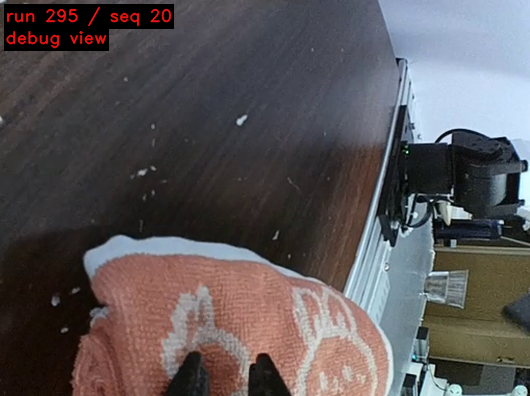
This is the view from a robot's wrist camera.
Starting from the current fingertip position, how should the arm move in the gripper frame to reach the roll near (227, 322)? 0mm to the left, 12mm up, 8mm forward
